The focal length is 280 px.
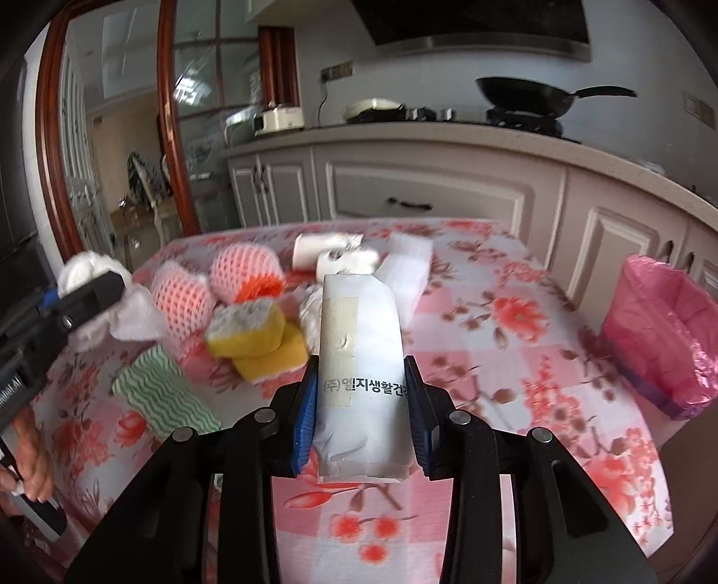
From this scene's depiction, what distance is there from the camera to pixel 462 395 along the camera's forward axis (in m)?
0.205

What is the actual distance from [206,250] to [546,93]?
2.905 ft

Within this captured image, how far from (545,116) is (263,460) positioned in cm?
83.9

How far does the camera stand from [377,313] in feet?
0.393

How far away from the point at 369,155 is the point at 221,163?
1.236 metres

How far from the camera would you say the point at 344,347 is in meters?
0.106

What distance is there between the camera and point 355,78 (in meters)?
1.106

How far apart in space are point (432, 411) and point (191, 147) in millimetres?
1743

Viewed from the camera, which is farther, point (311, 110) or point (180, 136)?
point (311, 110)

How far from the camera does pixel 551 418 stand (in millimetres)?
169

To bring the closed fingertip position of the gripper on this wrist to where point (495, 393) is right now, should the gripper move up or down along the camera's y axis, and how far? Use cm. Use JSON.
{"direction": "down", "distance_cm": 4.4}

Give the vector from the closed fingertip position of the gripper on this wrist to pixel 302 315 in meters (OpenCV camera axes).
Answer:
(-0.050, -0.021, 0.095)

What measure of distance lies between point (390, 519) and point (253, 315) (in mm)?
179

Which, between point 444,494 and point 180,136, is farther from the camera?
point 180,136

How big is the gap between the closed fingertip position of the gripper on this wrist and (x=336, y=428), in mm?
44

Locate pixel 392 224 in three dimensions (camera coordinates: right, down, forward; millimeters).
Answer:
(61, -141, 524)

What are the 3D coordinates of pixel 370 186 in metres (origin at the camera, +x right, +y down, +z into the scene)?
(0.026, -0.307, 0.730)

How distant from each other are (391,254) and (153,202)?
9.086ft

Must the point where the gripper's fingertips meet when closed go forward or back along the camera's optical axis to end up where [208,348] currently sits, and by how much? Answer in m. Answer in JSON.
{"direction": "forward", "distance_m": 0.069}

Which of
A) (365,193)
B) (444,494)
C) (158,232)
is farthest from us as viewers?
(158,232)

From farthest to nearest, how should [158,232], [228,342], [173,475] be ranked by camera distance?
[158,232] → [228,342] → [173,475]

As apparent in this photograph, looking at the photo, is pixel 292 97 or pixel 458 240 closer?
pixel 458 240

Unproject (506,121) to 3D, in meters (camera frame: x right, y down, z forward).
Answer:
(0.390, -0.470, 0.555)

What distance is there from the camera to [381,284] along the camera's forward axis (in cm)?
13.4

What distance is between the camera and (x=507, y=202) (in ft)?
1.635

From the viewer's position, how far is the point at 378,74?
3.345 feet

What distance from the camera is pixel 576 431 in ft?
0.504
